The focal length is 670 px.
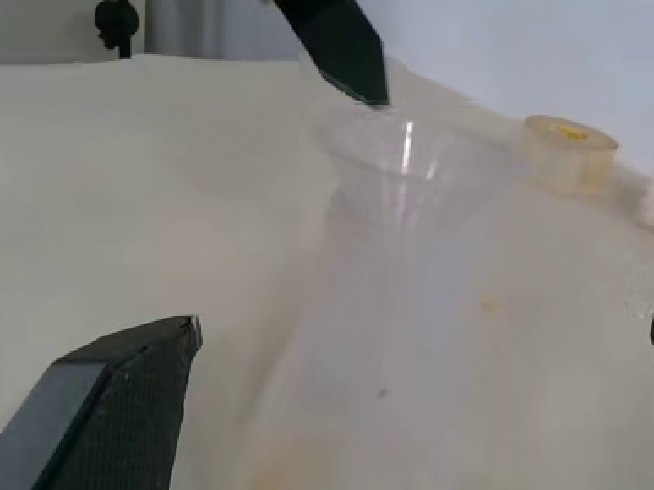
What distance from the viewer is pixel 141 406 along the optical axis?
0.08 metres

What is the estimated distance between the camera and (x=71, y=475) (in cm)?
6.4

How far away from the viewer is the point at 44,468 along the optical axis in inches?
2.45

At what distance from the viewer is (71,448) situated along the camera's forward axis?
2.54 inches

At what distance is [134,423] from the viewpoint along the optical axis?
0.255 feet

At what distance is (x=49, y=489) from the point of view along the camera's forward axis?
61 millimetres
